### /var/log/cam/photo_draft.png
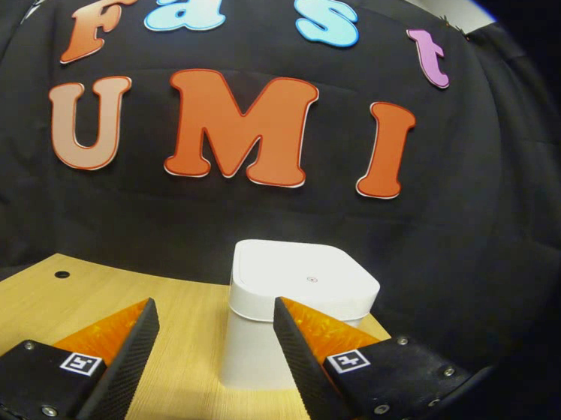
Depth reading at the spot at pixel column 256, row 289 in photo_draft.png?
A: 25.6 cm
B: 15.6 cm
A

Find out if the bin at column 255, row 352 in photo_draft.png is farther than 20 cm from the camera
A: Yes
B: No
A

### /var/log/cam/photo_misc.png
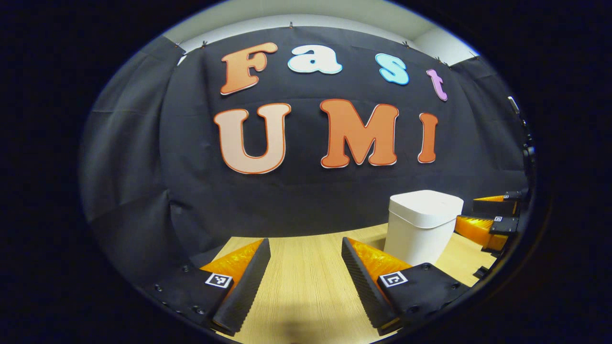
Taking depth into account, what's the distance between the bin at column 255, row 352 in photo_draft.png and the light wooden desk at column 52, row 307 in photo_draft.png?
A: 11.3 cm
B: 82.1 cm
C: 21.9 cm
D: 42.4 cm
D

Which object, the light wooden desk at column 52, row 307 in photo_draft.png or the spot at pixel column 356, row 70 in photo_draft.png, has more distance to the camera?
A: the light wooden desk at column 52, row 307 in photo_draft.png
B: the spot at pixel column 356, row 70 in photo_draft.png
B

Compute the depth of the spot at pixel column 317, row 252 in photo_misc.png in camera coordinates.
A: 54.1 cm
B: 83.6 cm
A

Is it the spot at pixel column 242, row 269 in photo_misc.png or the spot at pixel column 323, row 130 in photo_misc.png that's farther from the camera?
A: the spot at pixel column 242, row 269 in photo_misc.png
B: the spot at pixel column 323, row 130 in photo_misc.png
B

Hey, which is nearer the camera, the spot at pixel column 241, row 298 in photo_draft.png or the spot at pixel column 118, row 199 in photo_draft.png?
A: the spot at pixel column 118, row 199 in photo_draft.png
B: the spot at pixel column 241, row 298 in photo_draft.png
B

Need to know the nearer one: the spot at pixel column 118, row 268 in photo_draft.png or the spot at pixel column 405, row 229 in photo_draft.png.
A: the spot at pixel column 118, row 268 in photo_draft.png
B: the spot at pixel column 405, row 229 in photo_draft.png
A

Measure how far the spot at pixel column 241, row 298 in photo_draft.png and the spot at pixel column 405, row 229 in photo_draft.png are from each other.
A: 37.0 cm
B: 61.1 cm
B

